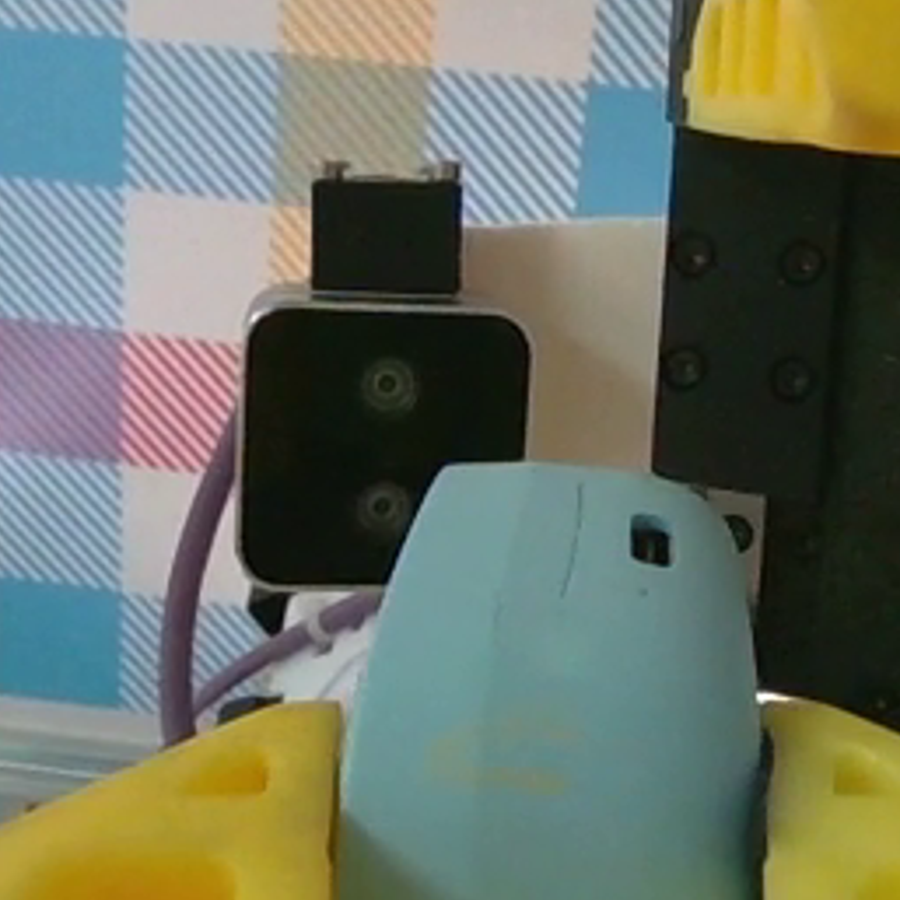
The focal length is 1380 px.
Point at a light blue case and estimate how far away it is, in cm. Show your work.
Pixel: (548, 856)
Edge pixels: (344, 782), (761, 782)
Span in the image = 761 - 344 = 417 px
Physical span ≈ 2.4 cm
Distance = focal length · physical span / span in the image = 1380 · 2.4 / 417 = 7.9 cm
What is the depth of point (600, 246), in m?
0.211
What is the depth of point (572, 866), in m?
0.072
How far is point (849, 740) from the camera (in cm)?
8.4
